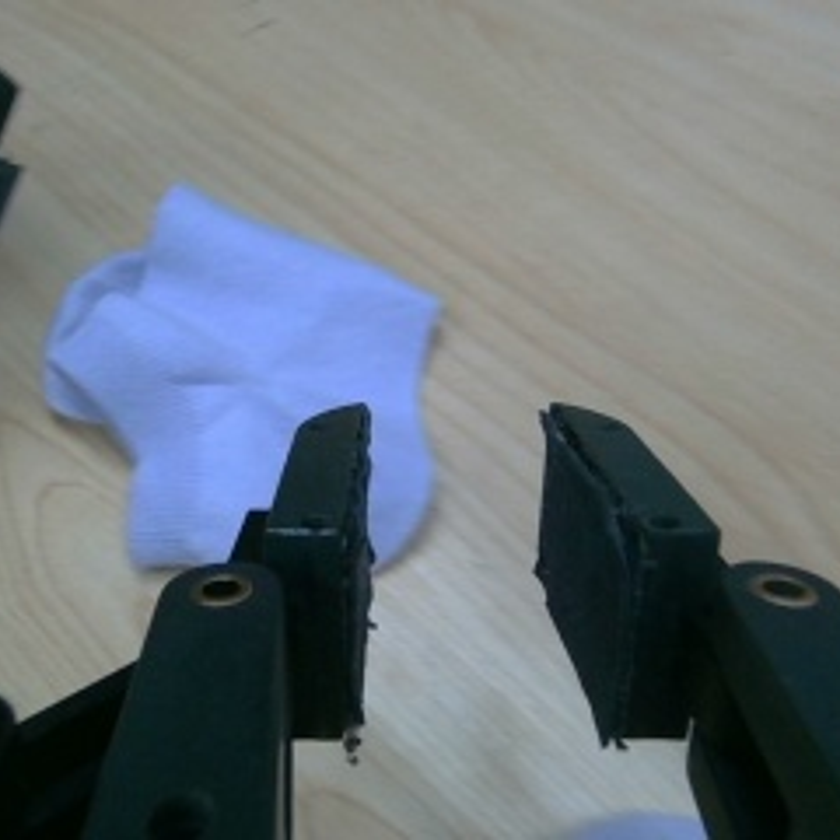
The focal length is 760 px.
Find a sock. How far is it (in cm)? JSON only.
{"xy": [232, 330], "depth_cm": 19.5}
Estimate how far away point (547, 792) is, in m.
0.144
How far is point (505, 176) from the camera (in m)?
0.251
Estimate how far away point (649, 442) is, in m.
0.189
